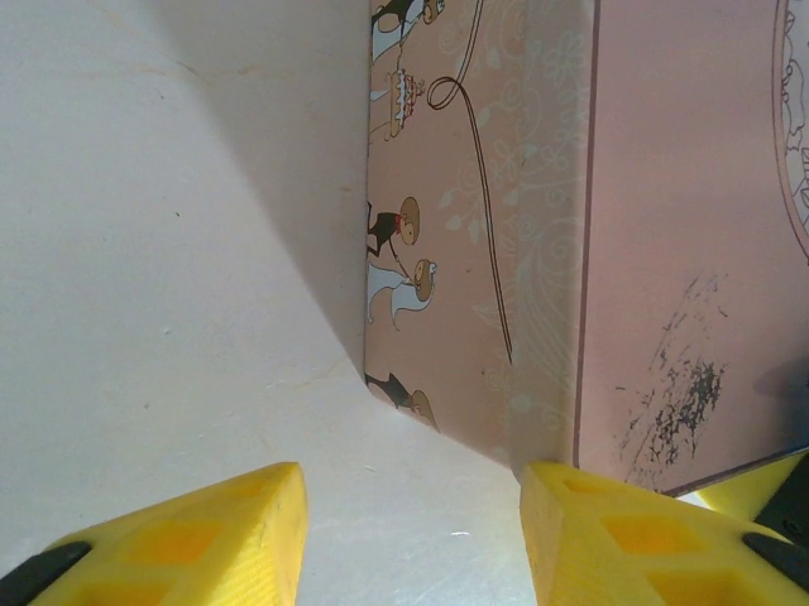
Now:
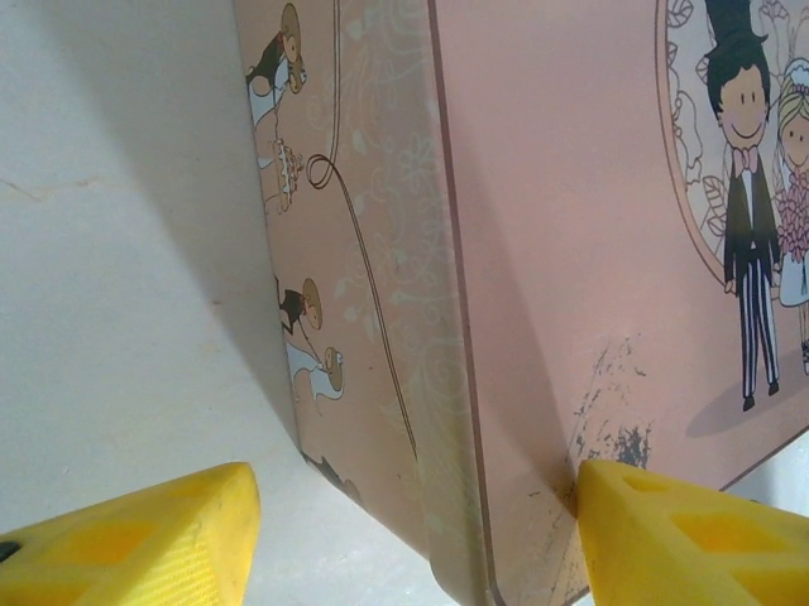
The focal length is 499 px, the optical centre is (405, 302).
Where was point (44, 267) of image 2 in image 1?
[214, 145]
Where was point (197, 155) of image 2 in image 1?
[336, 53]
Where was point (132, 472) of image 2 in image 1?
[280, 339]
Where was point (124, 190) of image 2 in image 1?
[276, 80]
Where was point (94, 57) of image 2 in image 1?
out of view
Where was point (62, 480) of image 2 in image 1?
[226, 339]
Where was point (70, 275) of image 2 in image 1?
[233, 155]
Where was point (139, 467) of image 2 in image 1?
[286, 335]
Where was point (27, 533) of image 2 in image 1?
on the gripper
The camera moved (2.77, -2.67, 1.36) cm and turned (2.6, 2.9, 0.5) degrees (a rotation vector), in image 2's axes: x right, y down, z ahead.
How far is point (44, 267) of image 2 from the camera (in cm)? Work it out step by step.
In image 1: (214, 145)
Lens distortion: small
With the camera's turn undone = (214, 145) rotated by (-2.6, -2.9, -0.5) degrees = (186, 168)
Disparity in x = 186 - 44 = 142 px
Pixels from centre = 186 - 405 = -219 px
Depth = (focal length * move right - pixels from centre * move ahead) / disparity = (499 * 2.77 - (-219) * 1.36) / 142 = (1382.23 - (-297.84)) / 142 = 1680.07 / 142 = 11.8 cm
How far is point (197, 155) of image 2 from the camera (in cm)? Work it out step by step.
In image 1: (336, 53)
Lens distortion: small
With the camera's turn undone = (336, 53) rotated by (-2.6, -2.9, -0.5) degrees = (310, 79)
Disparity in x = 310 - 197 = 113 px
Pixels from centre = 310 - 405 = -95 px
Depth = (focal length * move right - pixels from centre * move ahead) / disparity = (499 * 2.77 - (-95) * 1.36) / 113 = (1382.23 - (-129.2)) / 113 = 1511.43 / 113 = 13.4 cm
